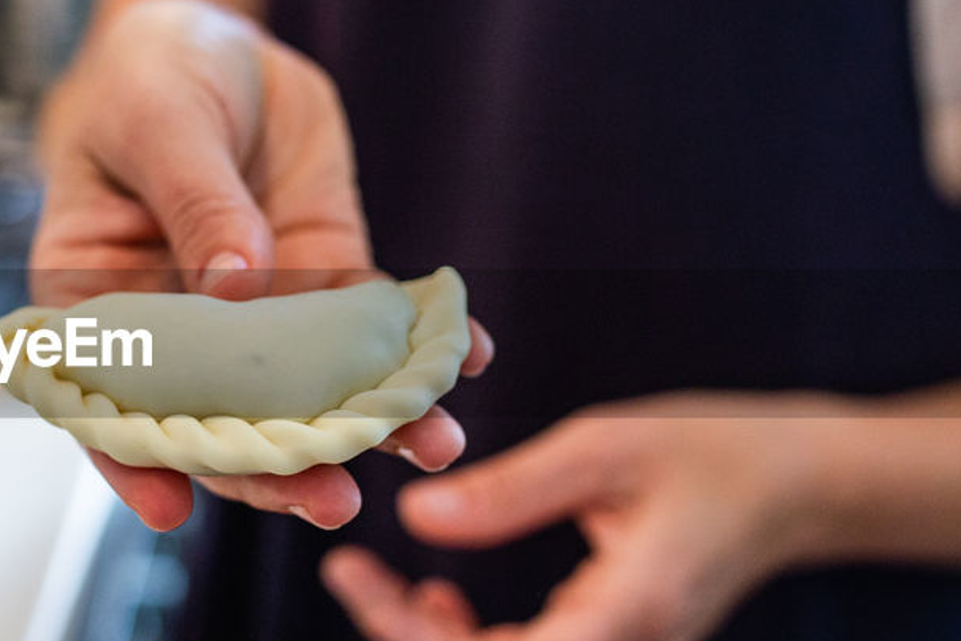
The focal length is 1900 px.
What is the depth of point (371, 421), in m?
0.49
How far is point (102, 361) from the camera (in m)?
0.50
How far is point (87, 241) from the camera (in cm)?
54.0
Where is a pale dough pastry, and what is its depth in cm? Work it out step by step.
Pixel: (252, 374)
Endpoints: (13, 394), (467, 353)
Size in pixels = sqrt((467 - 13)^2 + (394 - 353)^2) = 456 px
Actual size ≈ 12.0 cm
Depth = focal length * actual size / size in pixels = 1900 * 12.0 / 456 = 50.0 cm
